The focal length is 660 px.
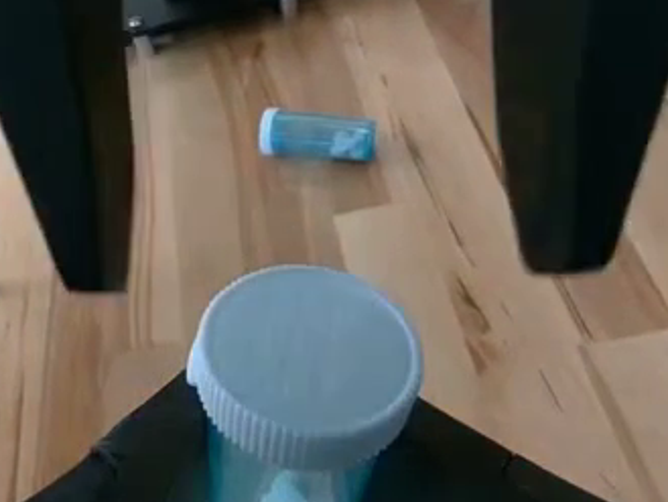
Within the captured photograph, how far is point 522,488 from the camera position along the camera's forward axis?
70 mm

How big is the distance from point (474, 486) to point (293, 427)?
2.0 centimetres

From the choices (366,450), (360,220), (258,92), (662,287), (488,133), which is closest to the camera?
(366,450)

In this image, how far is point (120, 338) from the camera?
33.0 centimetres

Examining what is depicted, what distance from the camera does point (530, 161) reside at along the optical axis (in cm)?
8.0

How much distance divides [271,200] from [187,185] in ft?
0.177

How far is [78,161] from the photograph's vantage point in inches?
2.76

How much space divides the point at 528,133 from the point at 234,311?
4.1 centimetres

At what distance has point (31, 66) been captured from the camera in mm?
65

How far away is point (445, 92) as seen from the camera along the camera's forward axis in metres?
0.406

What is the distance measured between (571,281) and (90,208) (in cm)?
28.7

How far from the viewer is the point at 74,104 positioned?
0.067 metres

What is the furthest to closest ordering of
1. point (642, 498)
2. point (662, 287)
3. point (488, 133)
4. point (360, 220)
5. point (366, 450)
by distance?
point (488, 133) > point (360, 220) > point (662, 287) > point (642, 498) > point (366, 450)

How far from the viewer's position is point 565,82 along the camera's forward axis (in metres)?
0.073

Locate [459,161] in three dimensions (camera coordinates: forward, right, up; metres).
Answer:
(0.374, 0.066, 0.048)

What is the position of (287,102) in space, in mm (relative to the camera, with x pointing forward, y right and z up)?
(418, -31, 93)

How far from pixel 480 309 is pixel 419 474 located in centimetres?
24.8

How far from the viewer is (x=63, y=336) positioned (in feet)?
1.097

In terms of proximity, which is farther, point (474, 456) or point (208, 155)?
point (208, 155)

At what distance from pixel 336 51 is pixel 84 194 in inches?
15.33

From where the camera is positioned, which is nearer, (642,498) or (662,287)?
(642,498)

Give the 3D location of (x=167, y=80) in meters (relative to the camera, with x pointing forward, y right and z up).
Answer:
(0.446, -0.115, 0.117)

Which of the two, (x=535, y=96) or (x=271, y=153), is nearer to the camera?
(x=535, y=96)
